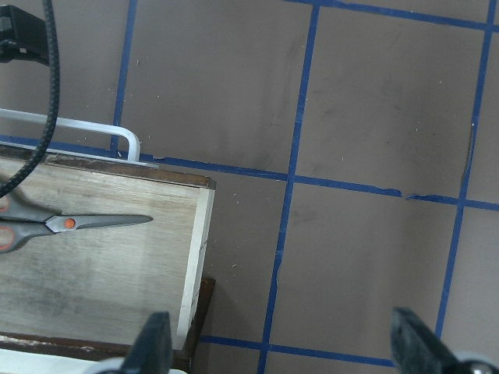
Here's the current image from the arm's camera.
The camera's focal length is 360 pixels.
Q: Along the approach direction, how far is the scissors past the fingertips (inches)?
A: 8.0
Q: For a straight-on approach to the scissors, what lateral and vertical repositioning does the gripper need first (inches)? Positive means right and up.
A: (-9.5, +0.1)
